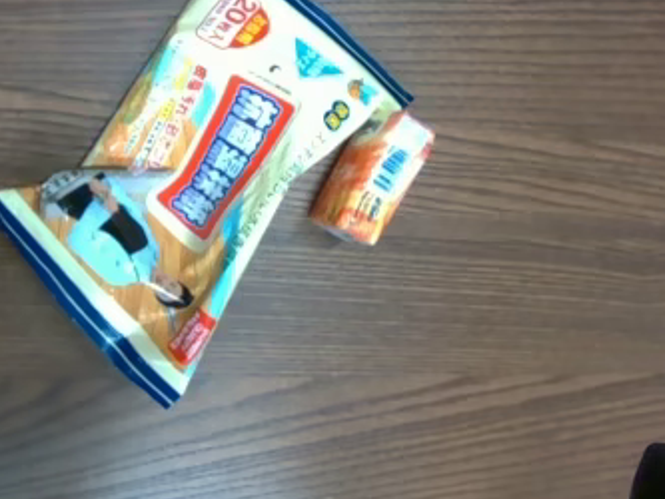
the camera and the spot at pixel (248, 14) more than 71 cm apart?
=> No
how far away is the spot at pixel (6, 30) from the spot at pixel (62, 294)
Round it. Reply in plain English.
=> 15 cm or so.
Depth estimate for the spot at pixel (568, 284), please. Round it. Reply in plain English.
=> I'd estimate 46 cm.
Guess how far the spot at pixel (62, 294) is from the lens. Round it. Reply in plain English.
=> Approximately 32 cm.
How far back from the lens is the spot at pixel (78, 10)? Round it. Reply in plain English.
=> Estimated at 35 cm.
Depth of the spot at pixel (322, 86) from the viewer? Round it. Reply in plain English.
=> Close to 36 cm.
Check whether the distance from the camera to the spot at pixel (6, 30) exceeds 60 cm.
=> No
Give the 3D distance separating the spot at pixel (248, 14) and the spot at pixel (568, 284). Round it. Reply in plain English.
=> The distance is about 28 cm.
